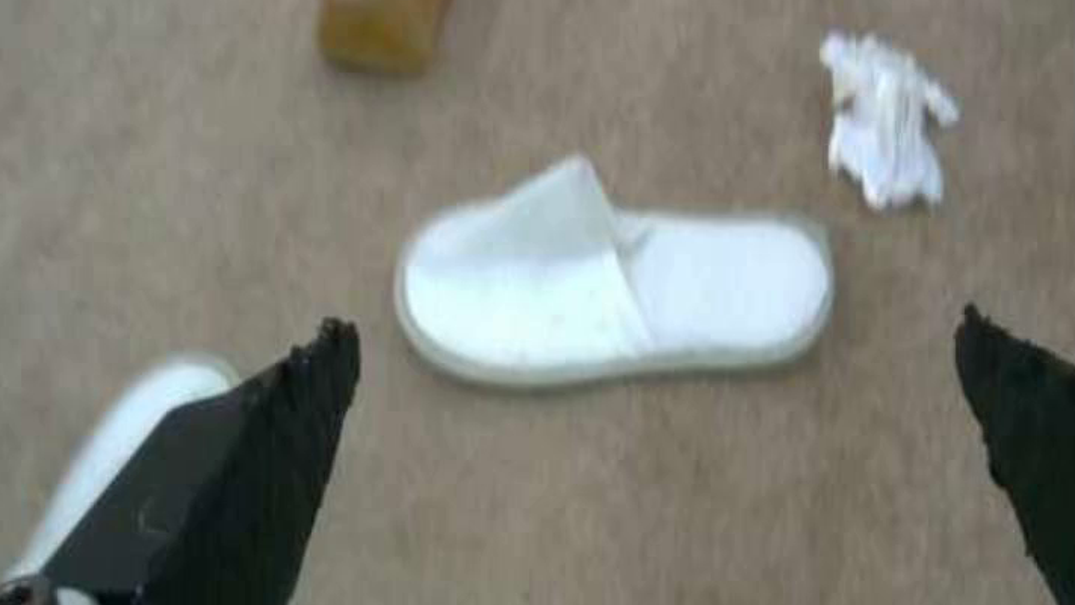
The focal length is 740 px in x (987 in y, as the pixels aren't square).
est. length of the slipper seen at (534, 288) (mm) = 267
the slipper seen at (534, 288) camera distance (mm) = 454
